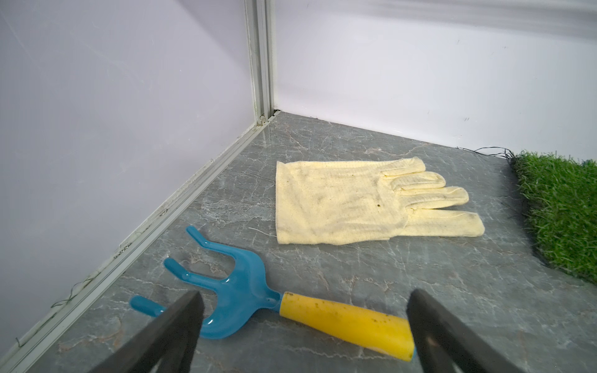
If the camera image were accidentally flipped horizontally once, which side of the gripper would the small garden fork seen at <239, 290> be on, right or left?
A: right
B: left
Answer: A
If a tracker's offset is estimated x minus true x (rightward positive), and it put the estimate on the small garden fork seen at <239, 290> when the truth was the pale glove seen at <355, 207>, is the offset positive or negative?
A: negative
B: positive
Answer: A
